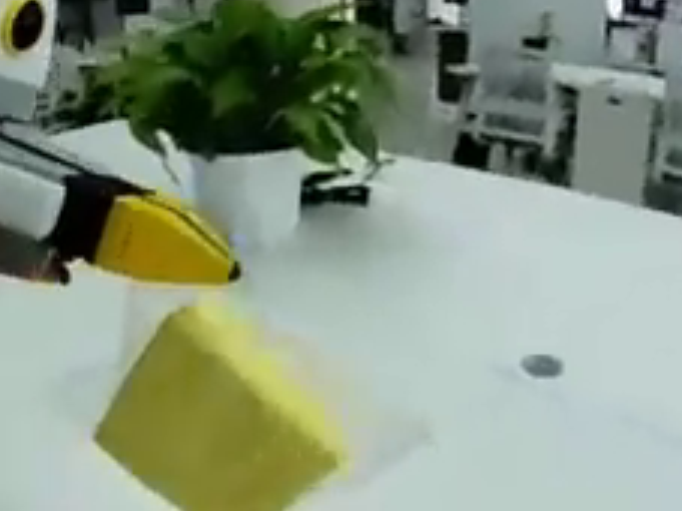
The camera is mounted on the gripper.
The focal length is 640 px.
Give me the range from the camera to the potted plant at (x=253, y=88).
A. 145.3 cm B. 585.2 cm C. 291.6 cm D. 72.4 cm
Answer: D. 72.4 cm
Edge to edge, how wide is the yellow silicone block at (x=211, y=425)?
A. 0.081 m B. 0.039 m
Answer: A. 0.081 m
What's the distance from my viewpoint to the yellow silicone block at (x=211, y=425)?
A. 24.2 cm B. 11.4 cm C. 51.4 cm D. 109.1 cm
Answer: A. 24.2 cm
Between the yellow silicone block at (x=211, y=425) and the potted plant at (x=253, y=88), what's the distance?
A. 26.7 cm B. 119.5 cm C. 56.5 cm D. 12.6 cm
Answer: C. 56.5 cm
